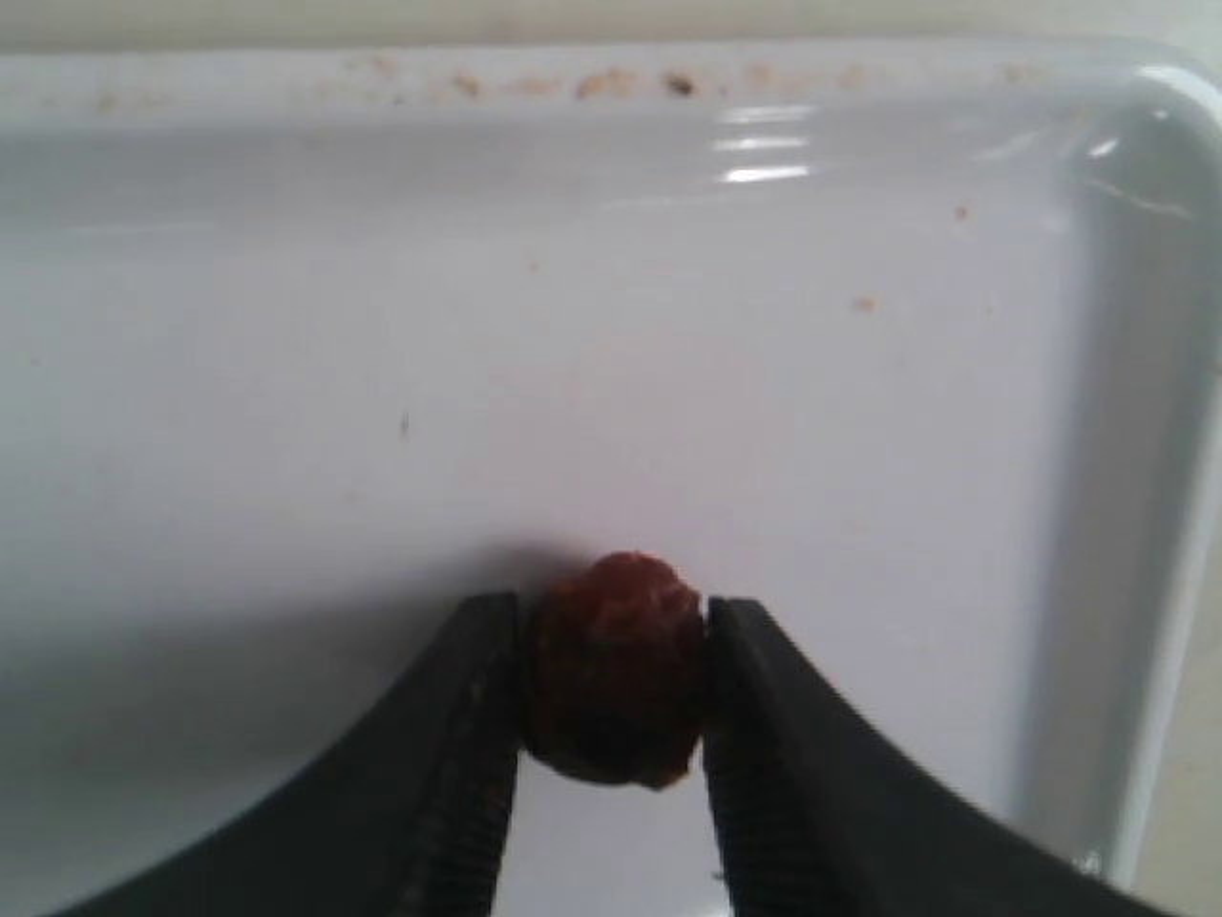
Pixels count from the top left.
Question: Which direction, left or right, would you tug the tray at (289,344) to get it farther from the middle of the image?
Answer: left

Question: Where would you grab the tray at (289,344), its right or left side, to pull it in toward the middle of the image?
Answer: right

